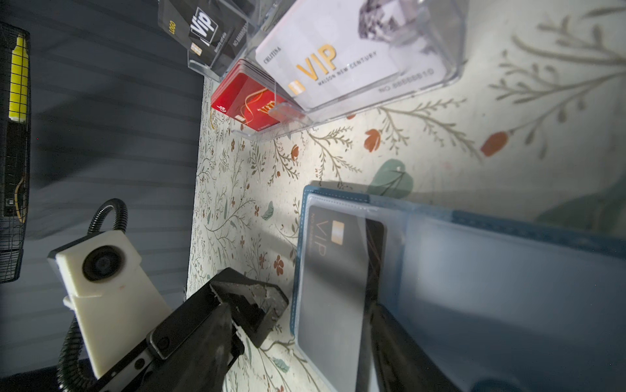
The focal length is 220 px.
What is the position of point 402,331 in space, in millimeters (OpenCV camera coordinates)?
(35, 46, 76)

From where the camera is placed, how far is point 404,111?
106 mm

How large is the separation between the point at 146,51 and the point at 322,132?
0.598m

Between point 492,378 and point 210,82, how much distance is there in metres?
0.558

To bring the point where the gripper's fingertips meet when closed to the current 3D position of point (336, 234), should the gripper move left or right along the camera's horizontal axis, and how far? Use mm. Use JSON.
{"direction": "right", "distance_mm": 20}

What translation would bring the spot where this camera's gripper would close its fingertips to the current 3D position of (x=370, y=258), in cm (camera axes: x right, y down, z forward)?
(3.2, -2.2, 0.5)

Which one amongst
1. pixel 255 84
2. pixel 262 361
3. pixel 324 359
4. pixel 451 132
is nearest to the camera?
pixel 451 132

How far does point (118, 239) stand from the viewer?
0.148 meters

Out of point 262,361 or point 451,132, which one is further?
point 262,361

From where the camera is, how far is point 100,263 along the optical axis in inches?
5.58

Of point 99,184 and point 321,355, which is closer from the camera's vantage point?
point 321,355

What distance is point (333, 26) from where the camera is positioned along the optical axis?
0.301 ft

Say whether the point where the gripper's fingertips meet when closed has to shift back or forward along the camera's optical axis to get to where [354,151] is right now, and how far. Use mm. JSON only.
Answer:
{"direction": "forward", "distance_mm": 36}

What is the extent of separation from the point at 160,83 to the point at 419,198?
0.655m

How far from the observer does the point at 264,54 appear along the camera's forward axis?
0.124 meters

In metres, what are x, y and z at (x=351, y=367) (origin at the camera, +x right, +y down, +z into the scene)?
(0.024, 0.079, 0.106)

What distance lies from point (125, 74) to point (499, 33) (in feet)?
2.208

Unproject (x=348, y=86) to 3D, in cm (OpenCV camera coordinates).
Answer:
(2.4, -5.1, 11.6)

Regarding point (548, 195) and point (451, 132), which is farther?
point (451, 132)

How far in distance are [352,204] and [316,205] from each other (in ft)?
0.094

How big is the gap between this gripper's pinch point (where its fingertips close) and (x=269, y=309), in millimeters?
71

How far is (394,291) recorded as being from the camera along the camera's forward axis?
0.090m

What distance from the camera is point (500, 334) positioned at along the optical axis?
0.064 metres

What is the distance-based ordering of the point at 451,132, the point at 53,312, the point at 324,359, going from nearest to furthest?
the point at 451,132 → the point at 324,359 → the point at 53,312

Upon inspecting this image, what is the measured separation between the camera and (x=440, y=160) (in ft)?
0.298

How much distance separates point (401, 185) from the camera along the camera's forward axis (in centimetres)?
10.4

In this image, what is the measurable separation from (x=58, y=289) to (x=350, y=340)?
673 millimetres
